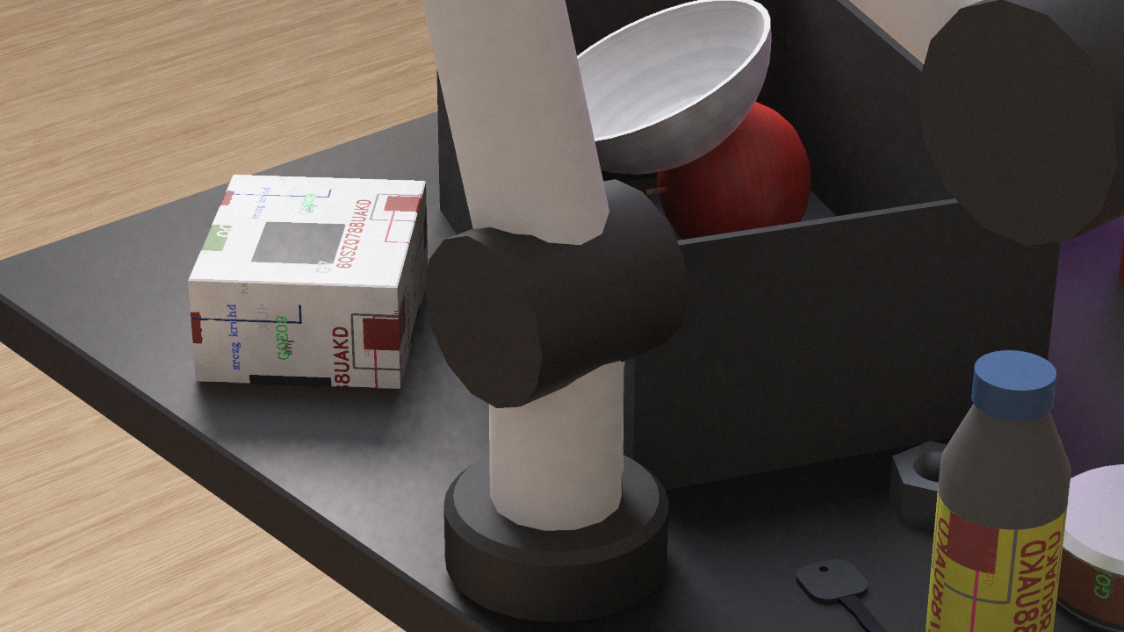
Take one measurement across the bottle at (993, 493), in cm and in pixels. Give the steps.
Actual span ≈ 4.8 cm
Opposite edges: (938, 488), (1067, 500)
Apparent span = √((1067 - 938)² + (500 - 488)²) = 130 px
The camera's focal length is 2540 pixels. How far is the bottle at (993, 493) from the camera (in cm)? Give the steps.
Distance = focal length · actual span / apparent span = 2540 · 4.8 / 130 = 93.8 cm
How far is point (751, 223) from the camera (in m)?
1.260
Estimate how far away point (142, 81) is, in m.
3.651
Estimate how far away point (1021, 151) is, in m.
0.705
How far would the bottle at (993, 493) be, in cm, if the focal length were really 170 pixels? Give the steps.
Distance = focal length · actual span / apparent span = 170 · 4.8 / 130 = 6.3 cm
